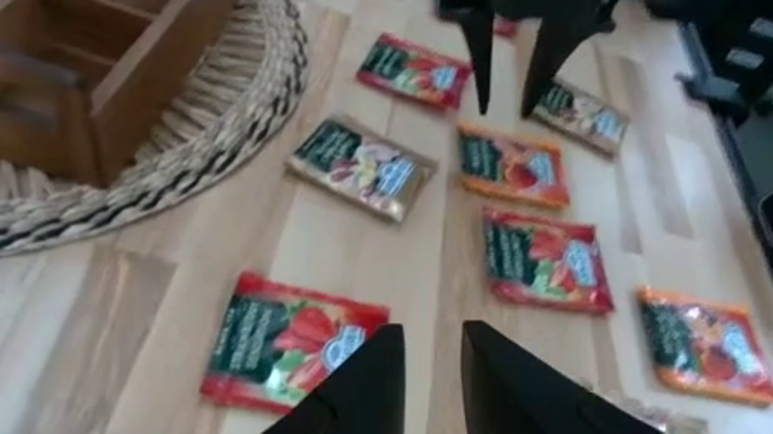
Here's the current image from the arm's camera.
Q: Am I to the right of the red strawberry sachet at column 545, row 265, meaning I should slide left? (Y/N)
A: N
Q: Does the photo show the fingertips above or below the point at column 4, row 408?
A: above
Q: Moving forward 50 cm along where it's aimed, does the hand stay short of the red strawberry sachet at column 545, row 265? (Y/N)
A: N
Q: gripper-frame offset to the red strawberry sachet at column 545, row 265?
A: 8.2 cm to the right; 6.3 cm down; 20.8 cm forward
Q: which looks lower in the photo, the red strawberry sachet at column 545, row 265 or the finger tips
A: the finger tips
